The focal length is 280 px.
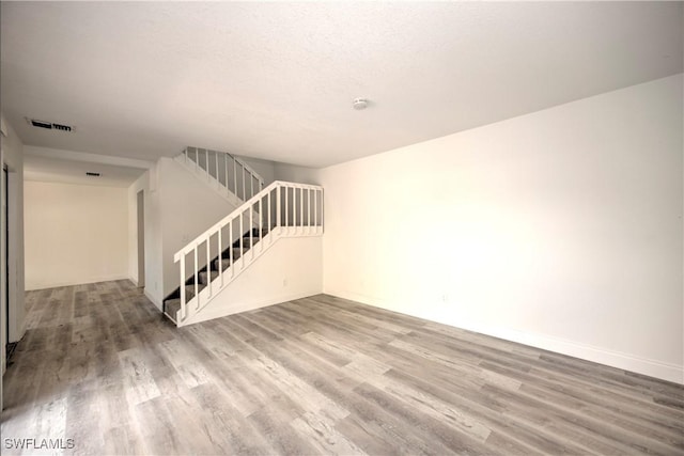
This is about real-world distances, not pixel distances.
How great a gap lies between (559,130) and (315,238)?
4.00 meters

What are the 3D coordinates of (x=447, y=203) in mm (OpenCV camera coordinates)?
(1405, -328, 3688)

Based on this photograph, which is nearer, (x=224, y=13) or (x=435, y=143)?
(x=224, y=13)

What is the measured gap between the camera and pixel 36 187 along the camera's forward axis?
613 centimetres

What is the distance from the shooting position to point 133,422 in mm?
1883

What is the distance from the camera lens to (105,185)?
6.68 meters

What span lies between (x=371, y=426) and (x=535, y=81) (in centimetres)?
291

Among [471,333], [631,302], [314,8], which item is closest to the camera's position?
[314,8]

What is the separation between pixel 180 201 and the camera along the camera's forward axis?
4.66 m

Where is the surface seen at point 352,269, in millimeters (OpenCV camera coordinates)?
(185, 760, 5035)

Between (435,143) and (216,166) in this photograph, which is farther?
(216,166)

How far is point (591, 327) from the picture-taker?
105 inches

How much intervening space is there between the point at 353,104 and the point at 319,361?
2.51 metres

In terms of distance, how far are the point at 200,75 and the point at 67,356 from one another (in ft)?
10.4

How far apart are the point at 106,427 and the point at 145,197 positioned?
4.50m

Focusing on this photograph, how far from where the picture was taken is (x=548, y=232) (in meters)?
2.89

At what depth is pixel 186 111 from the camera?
2.69 metres

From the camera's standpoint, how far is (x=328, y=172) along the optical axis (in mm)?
5430

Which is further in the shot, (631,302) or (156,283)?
(156,283)

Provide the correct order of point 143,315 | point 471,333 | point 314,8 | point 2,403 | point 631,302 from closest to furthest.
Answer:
point 314,8 → point 2,403 → point 631,302 → point 471,333 → point 143,315

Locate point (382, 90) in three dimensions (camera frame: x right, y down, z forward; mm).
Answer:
(338, -1162, 2328)

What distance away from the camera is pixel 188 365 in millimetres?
2666

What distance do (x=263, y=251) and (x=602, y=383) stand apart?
4277 mm
